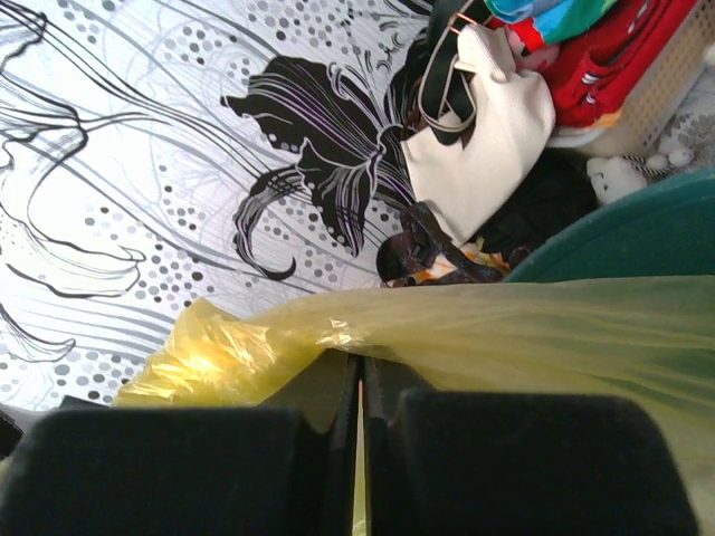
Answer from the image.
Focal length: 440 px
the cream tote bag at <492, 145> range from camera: 57.7cm.
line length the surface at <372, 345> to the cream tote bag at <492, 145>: 53.0cm.
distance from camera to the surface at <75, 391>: 63.6cm.
